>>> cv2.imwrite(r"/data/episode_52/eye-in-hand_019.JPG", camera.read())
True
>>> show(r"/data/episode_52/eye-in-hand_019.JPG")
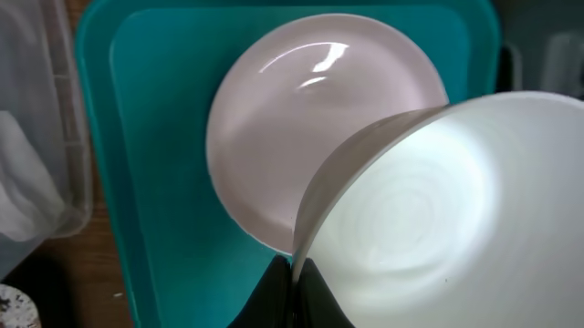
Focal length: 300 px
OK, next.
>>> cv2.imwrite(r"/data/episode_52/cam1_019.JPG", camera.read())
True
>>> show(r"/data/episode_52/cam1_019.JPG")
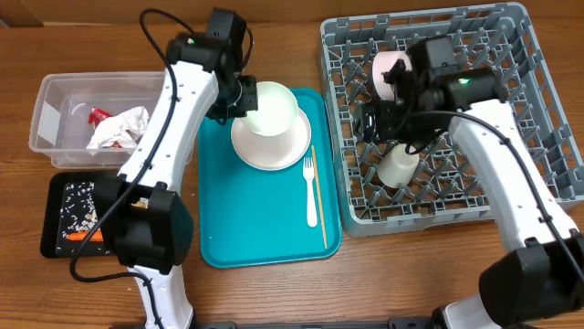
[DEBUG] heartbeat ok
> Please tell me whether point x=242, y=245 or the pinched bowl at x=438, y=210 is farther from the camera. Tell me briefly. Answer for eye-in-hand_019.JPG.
Point x=242, y=245 is further away.
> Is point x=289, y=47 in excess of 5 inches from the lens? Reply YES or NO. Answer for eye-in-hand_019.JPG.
YES
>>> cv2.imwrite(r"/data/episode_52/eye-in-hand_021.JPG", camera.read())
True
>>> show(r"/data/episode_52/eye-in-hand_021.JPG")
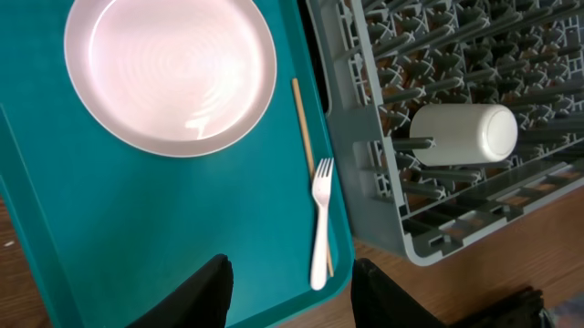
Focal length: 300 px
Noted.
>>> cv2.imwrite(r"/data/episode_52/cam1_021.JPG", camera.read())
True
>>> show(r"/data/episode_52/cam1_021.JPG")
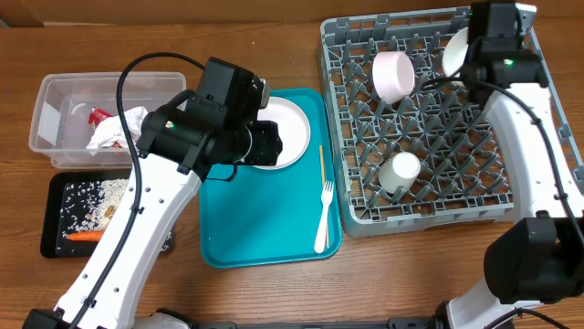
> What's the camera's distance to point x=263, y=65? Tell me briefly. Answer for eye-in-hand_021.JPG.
Maybe 12.4 inches.
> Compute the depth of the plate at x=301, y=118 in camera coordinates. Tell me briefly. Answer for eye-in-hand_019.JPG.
Roughly 9.0 inches.
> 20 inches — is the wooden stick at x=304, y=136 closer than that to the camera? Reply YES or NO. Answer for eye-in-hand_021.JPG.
YES
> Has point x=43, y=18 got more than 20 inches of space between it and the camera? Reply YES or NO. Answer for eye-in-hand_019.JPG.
NO
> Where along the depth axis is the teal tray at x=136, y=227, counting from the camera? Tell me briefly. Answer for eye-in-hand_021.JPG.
Its depth is about 11.5 inches.
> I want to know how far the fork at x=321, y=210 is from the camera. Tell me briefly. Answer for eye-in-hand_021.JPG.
The depth is 13.5 inches.
